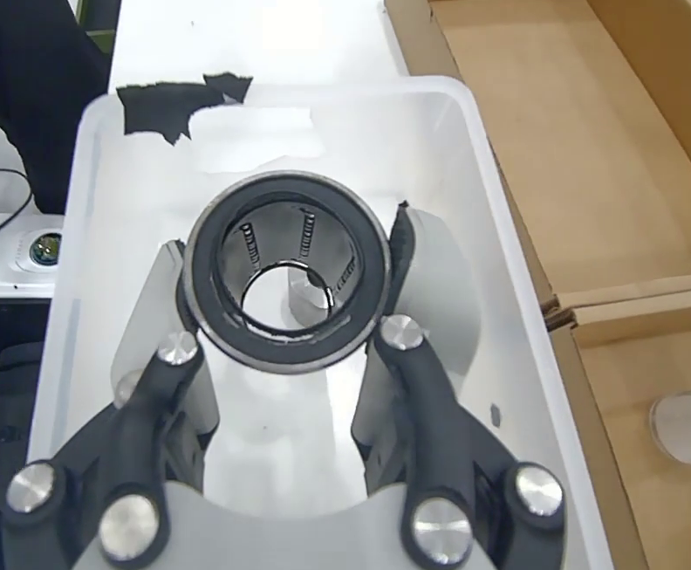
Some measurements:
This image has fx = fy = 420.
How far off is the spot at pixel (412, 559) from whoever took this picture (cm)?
Roughly 6.0cm from the viewpoint.
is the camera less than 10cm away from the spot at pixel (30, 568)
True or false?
True.
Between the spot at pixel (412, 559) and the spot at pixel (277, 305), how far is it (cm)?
approx 21.0cm
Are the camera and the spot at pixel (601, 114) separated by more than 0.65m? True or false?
False.
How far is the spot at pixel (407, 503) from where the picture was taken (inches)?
The camera is 2.6in from the spot at pixel (407, 503).
